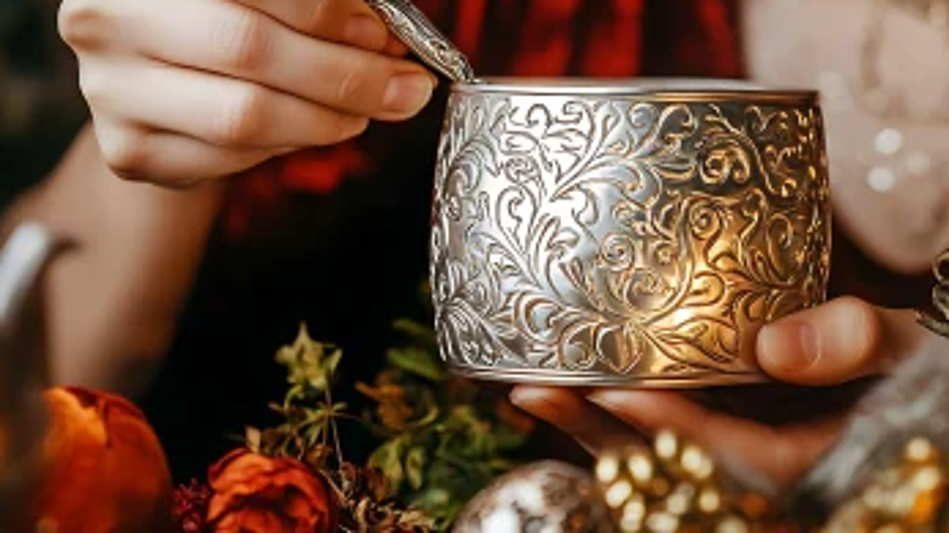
The ornate silver bowl near (624, 228) width? Answer in millimeters. No need to be exact.
96
